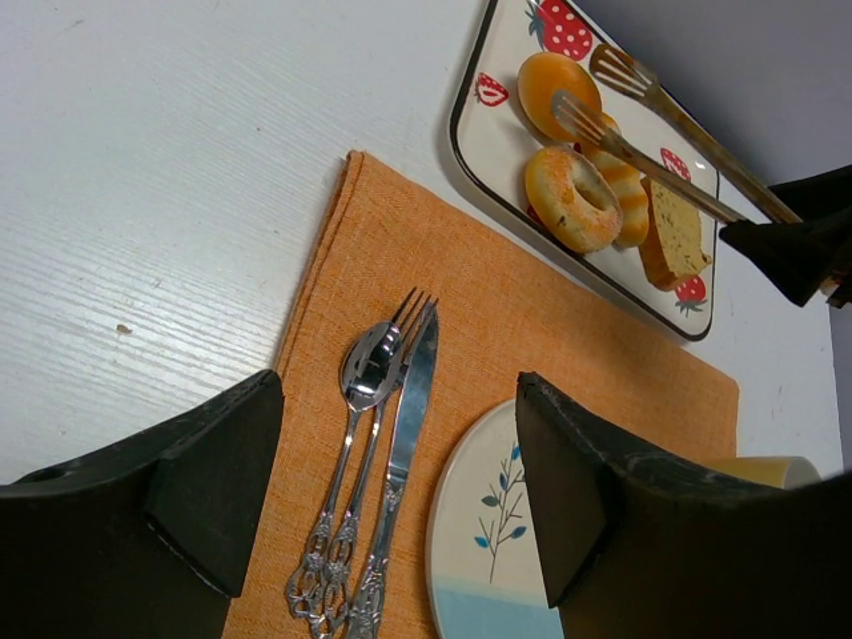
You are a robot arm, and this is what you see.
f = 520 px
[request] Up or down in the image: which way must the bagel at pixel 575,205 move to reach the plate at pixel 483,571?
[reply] Down
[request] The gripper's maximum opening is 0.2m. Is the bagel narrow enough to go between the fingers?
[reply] Yes
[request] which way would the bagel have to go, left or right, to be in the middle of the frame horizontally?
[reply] Left
